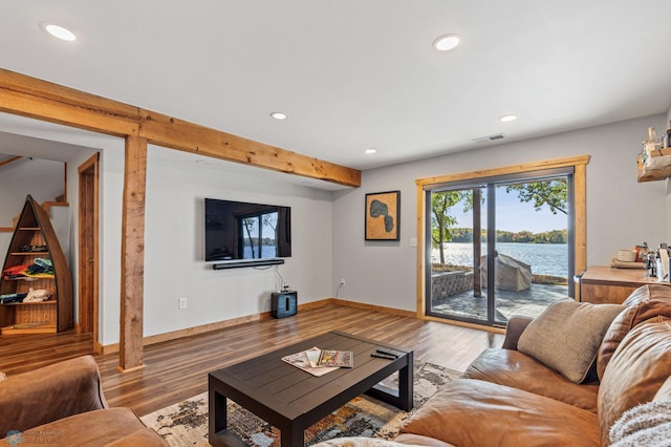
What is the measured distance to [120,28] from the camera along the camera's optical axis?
1770 mm

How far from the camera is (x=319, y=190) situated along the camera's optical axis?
5.81 meters

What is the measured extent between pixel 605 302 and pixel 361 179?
3.83 meters

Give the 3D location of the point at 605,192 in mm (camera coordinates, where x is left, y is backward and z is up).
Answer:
(-2798, -3305, 321)

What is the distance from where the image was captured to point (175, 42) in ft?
6.22

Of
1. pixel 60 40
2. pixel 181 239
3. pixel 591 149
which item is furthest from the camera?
pixel 181 239

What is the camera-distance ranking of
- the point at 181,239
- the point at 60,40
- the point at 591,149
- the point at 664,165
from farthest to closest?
the point at 181,239 > the point at 591,149 > the point at 664,165 > the point at 60,40

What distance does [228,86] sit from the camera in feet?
8.05

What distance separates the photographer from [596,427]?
1220 mm

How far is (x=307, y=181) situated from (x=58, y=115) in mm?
3077

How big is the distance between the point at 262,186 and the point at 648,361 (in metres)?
4.55

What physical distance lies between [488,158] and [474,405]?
138 inches

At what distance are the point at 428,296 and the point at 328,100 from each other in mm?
3273

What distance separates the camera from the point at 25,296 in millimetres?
4105

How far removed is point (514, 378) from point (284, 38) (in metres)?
2.26

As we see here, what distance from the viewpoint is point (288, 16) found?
5.50 ft

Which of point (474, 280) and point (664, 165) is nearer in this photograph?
point (664, 165)

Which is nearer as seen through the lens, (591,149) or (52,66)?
(52,66)

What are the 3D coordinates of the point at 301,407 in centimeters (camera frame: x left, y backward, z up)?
(16, -148, -86)

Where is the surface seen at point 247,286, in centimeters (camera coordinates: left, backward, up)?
(127, -464, -92)

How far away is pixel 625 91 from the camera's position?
8.39 ft

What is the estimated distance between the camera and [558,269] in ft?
12.3

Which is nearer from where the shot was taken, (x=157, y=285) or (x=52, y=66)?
(x=52, y=66)
